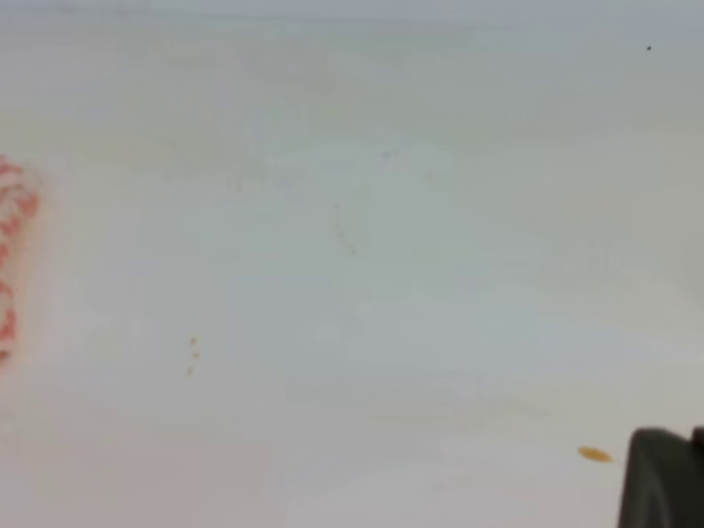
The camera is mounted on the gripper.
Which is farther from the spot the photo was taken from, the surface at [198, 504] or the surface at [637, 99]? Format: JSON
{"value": "surface at [637, 99]"}
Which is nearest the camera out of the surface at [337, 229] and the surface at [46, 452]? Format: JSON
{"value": "surface at [46, 452]"}
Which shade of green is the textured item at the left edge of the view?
The textured item at the left edge is not green; it is reddish-pink with paler areas.
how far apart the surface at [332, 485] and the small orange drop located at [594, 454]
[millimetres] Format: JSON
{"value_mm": 91}
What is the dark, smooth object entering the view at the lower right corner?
Probably part of the gripper
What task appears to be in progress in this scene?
The task appears to be cleaning small spots off a white surface.
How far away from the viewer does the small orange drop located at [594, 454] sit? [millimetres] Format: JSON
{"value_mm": 278}
